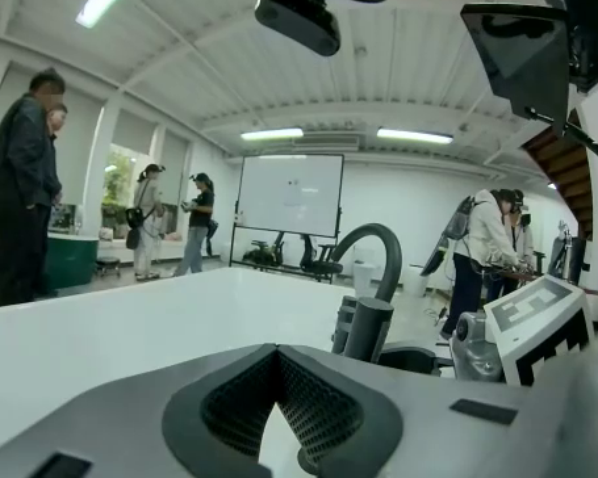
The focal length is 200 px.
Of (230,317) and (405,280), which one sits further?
(405,280)

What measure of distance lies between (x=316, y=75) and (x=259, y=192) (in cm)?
170.8

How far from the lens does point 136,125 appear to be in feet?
7.568

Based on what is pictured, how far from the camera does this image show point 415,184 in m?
3.752

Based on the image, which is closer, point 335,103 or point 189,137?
point 335,103

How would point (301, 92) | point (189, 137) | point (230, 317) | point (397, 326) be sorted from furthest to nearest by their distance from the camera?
point (189, 137)
point (301, 92)
point (397, 326)
point (230, 317)

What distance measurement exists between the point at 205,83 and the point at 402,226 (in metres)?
4.213

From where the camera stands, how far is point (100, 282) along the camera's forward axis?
1589 mm

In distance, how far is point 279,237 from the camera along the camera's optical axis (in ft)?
9.185

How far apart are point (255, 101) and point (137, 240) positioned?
2707mm

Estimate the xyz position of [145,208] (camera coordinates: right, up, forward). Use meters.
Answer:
(-1.875, 0.404, 2.014)

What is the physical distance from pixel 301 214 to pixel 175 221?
9.226ft

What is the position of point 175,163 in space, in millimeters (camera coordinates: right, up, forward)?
(-2313, 1479, 3238)

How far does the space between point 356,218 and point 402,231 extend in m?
0.963

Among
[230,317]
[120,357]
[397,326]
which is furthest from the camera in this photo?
[397,326]

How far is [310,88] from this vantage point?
95.80 inches

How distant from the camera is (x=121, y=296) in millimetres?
449

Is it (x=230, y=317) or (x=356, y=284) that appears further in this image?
(x=356, y=284)

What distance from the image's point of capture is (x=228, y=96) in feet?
8.543

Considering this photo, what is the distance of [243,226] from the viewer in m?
2.226

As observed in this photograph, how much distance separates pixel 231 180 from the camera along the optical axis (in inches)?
185.60

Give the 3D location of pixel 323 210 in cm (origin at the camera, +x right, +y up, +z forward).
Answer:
(26.2, 29.5, 207.0)

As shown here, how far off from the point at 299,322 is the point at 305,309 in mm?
119
